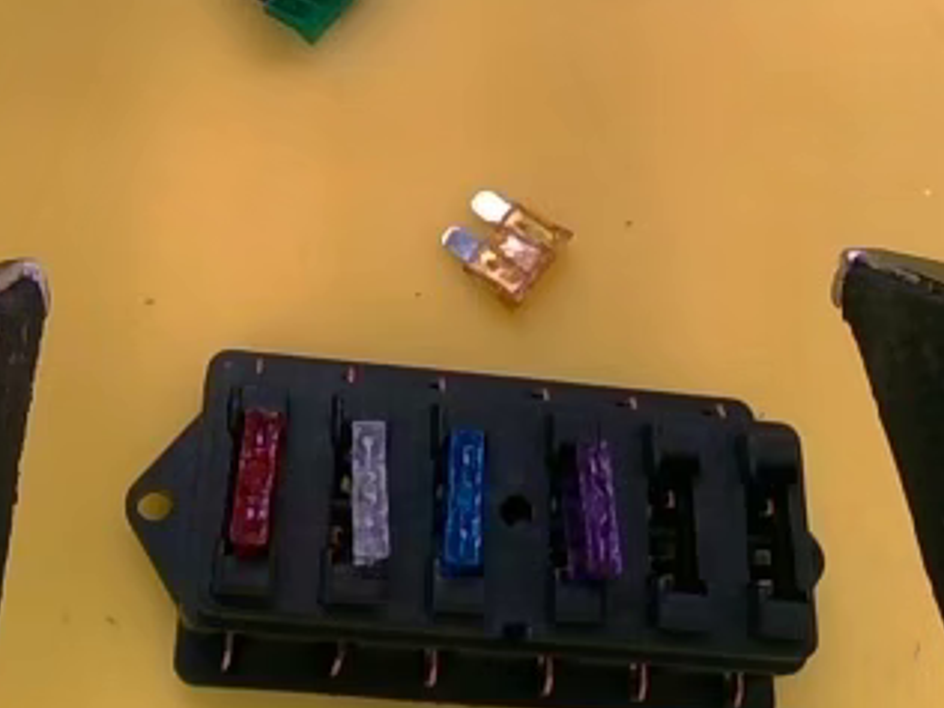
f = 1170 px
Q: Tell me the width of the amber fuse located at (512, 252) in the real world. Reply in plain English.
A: From the image, the width of the amber fuse located at (512, 252) is estimated at 0.017 m.
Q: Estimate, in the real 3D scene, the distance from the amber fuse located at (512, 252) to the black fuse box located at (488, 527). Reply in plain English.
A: The amber fuse located at (512, 252) and the black fuse box located at (488, 527) are 0.058 m apart.
